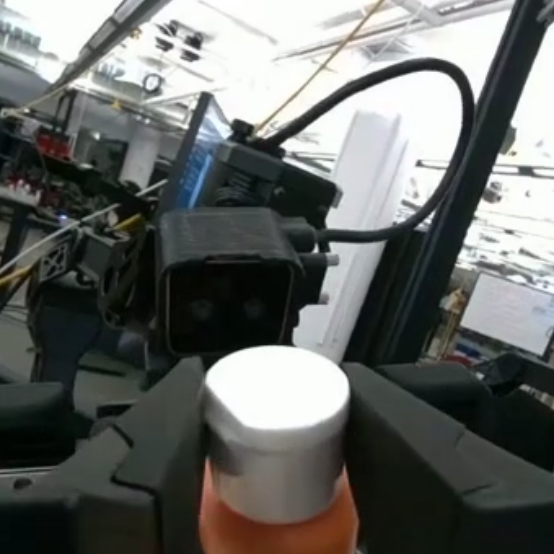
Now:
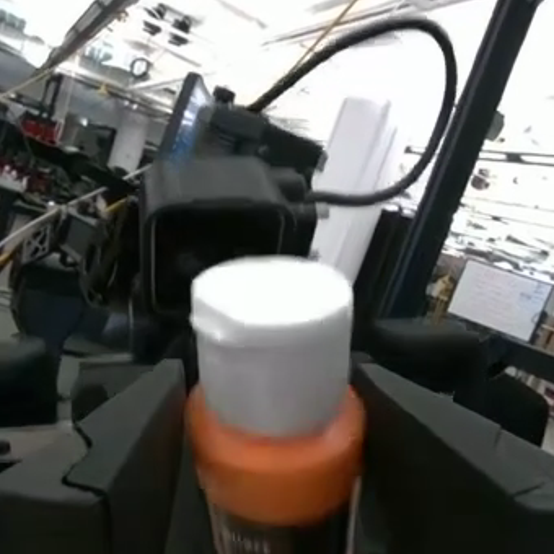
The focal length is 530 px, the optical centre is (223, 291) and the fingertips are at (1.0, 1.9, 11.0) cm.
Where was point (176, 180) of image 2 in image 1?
[190, 232]
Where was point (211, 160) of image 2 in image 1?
[224, 210]
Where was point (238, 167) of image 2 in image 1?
[250, 218]
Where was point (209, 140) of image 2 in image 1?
[224, 180]
